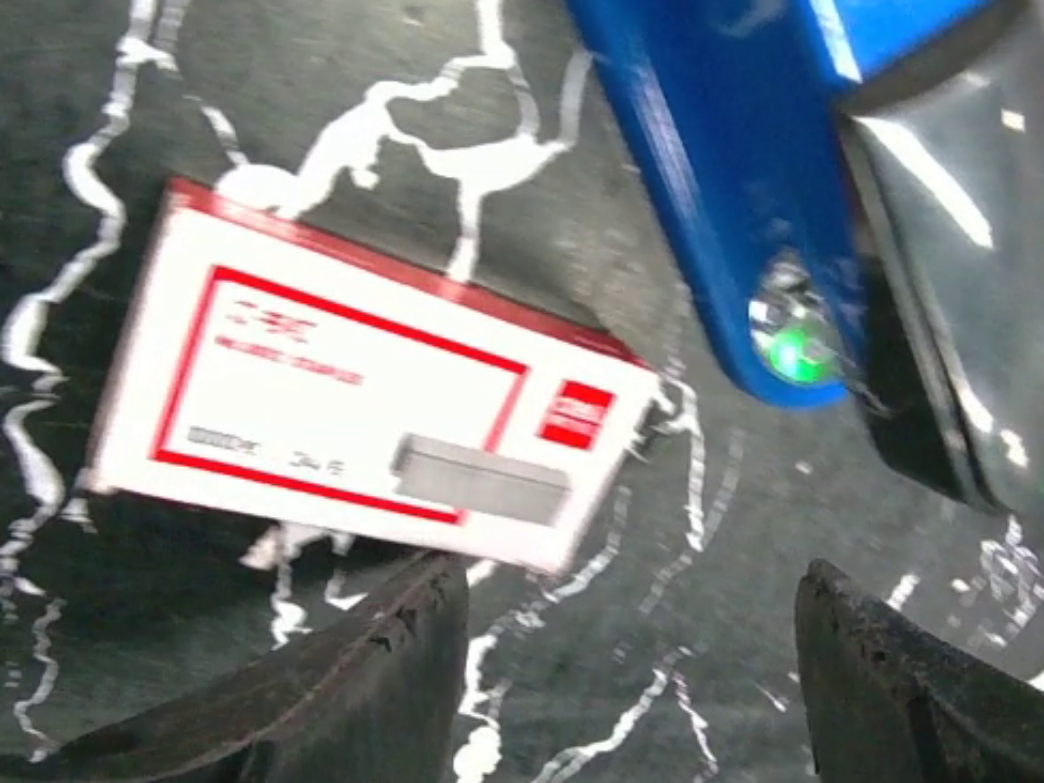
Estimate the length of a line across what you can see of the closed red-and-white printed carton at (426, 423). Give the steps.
Real size ≈ 7.0 cm
Endpoints: (125, 329), (613, 481)
Size in the image = √((613 - 125)² + (481 - 329)²) = 511 px
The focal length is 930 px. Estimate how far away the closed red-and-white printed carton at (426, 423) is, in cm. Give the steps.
Depth = focal length · real size / size in the image = 930 · 7.0 / 511 = 12.7 cm
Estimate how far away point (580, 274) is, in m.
0.144
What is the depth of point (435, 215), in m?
0.130
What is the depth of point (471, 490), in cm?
13.6
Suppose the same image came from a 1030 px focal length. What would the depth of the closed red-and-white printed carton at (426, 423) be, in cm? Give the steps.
Depth = focal length · real size / size in the image = 1030 · 7.0 / 511 = 14.1 cm
